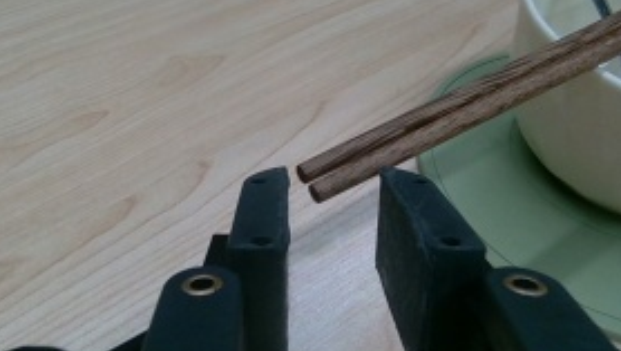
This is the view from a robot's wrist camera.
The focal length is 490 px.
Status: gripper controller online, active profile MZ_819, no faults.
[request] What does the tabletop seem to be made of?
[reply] It seems to be made of light wood or a wood-look laminate.
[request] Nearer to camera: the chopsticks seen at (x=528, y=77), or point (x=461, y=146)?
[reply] The chopsticks seen at (x=528, y=77).
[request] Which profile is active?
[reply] MZ_819
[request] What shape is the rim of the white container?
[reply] Round and curved.
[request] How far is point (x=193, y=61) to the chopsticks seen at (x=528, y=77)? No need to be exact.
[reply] Approximately 18 centimeters.
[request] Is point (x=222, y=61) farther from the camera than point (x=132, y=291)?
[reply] Yes.
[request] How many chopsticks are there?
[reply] Two chopsticks.
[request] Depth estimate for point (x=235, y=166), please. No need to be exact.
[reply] Approximately 21 centimeters.
